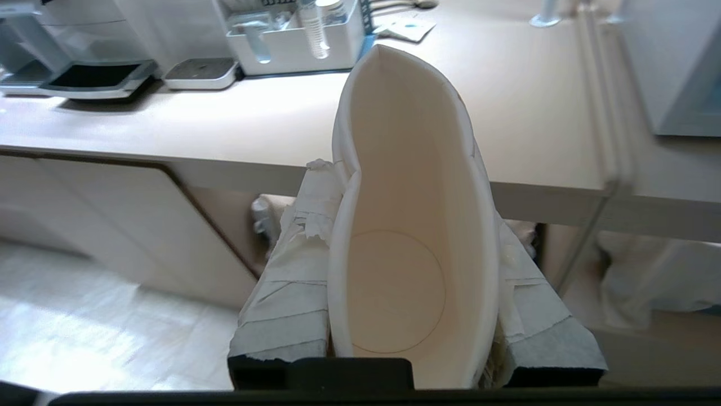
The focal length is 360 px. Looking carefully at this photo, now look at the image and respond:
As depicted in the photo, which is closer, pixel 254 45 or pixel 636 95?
pixel 636 95

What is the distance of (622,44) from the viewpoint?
0.676m

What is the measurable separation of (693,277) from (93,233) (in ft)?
5.432

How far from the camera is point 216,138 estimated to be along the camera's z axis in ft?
2.400

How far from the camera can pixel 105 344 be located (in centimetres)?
152.1

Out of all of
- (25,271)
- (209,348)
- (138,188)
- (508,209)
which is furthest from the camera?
(25,271)

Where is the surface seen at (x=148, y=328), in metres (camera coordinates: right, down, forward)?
(-0.894, 0.522, 1.520)

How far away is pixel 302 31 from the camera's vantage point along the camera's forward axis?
2.477ft

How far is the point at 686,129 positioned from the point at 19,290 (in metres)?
2.548

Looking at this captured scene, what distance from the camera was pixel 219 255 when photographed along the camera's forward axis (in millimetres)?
1051

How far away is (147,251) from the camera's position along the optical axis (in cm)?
121.2

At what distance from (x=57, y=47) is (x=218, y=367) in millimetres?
1143

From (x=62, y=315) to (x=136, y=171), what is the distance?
136.0 centimetres

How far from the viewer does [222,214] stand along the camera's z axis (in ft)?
3.111

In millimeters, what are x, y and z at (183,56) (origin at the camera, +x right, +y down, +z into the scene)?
(-447, -369, 911)

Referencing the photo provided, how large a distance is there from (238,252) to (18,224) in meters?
1.473

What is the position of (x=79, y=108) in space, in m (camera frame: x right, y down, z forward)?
(-0.721, -0.243, 0.922)

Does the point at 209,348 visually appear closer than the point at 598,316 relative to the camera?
No

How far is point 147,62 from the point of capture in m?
0.883

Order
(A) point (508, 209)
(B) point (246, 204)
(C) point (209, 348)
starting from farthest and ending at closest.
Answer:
(C) point (209, 348) → (B) point (246, 204) → (A) point (508, 209)

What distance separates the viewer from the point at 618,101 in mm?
568

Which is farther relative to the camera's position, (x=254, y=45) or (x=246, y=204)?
(x=246, y=204)

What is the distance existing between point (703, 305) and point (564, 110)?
1.878 feet
